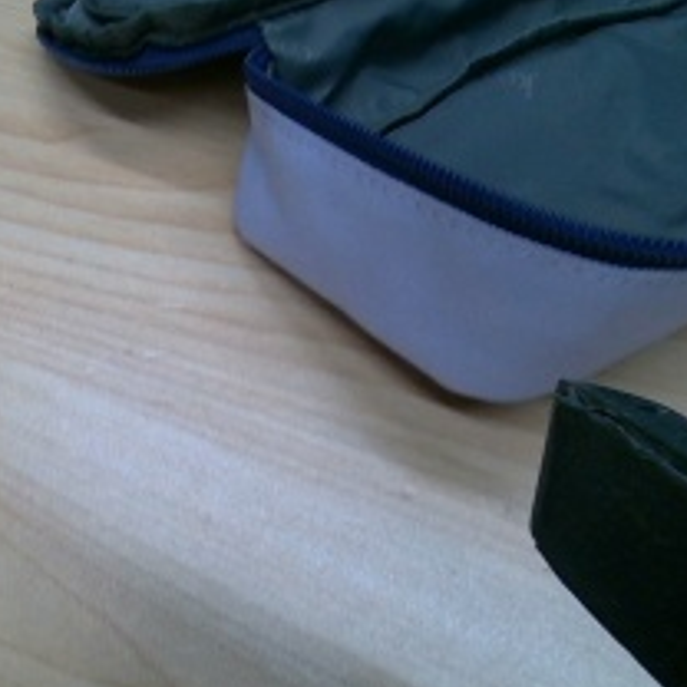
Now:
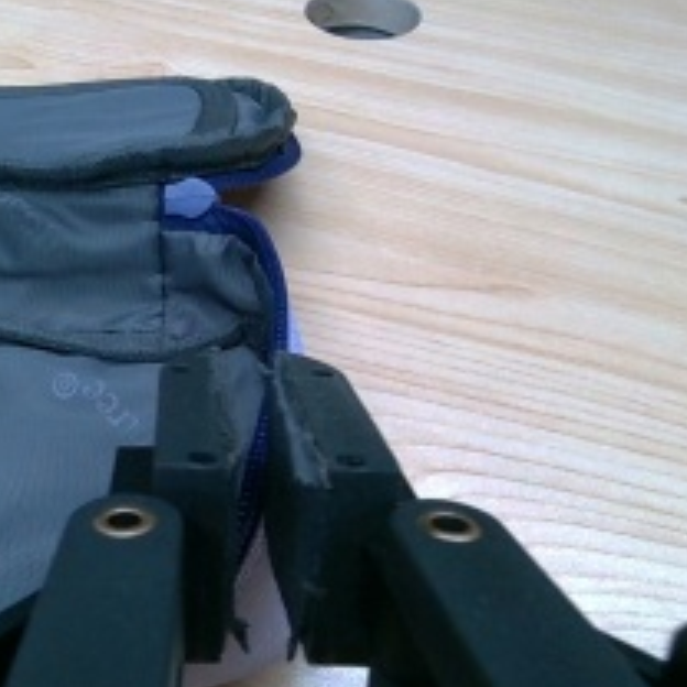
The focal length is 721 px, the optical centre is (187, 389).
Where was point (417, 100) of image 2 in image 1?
out of view
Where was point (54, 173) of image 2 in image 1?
out of view
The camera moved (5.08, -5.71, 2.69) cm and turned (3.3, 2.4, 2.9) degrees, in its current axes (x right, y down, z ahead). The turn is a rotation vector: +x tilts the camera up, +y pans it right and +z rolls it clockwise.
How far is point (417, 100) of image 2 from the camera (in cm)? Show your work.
In image 1: out of view, so can't triangulate
Depth by eye ≈ 26.6 cm
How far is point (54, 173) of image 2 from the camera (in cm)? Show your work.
In image 1: out of view, so can't triangulate
Depth by eye ≈ 18.8 cm
